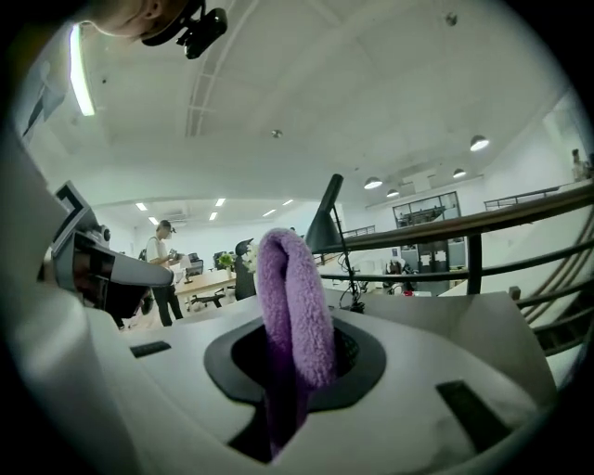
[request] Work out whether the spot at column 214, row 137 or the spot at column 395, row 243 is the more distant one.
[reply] the spot at column 214, row 137
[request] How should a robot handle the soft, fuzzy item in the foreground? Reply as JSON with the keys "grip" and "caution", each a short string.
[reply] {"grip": "pinch the fabric firmly between the fingers", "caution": "keep loose ends from snagging on nearby objects"}
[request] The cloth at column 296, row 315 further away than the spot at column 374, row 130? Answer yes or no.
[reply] no
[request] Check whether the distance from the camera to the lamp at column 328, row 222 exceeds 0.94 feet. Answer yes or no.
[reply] yes
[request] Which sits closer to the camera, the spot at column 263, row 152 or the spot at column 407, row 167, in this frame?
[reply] the spot at column 263, row 152
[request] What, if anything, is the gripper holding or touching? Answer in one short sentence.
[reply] The gripper appears to be holding a folded, fluffy purple cloth.
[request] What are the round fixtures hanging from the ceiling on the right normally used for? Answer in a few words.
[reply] Lighting the room
